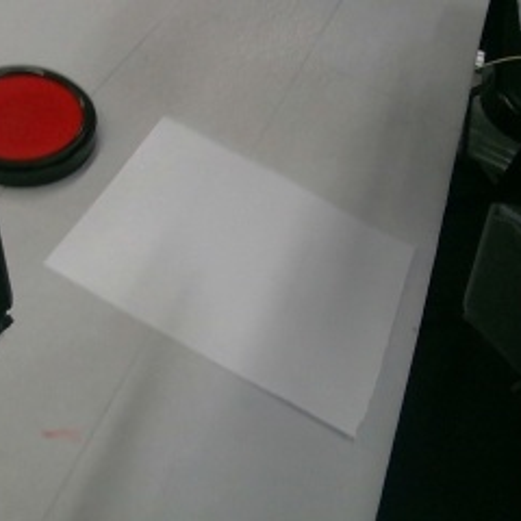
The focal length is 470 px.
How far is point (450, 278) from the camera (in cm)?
25.9
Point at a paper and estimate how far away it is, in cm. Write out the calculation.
Location: (207, 244)
Endpoints: (107, 191), (385, 344)
Span in the image = √((385 - 107)² + (344 - 191)²) = 317 px
Real span ≈ 14.7 cm
Distance from the camera = focal length · real span / span in the image = 470 · 14.7 / 317 = 21.8 cm
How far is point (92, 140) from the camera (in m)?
0.227
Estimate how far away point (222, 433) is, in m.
0.181
